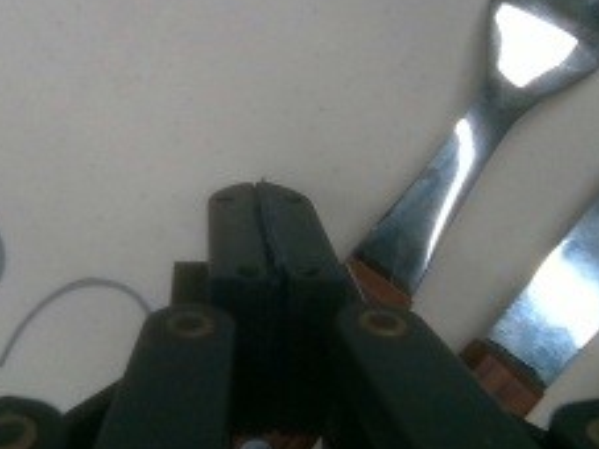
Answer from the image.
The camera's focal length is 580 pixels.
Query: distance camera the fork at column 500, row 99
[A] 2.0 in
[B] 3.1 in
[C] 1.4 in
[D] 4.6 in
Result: [D]
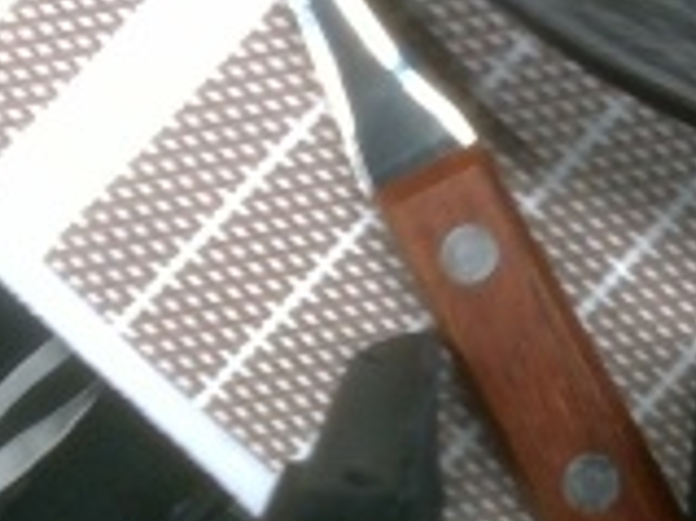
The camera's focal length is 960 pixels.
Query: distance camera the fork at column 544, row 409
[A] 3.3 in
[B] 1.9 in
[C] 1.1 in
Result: [A]
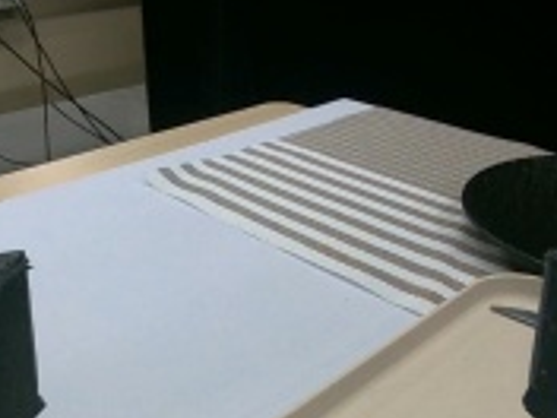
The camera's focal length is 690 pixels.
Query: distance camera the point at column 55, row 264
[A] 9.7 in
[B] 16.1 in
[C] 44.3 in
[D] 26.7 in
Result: [B]
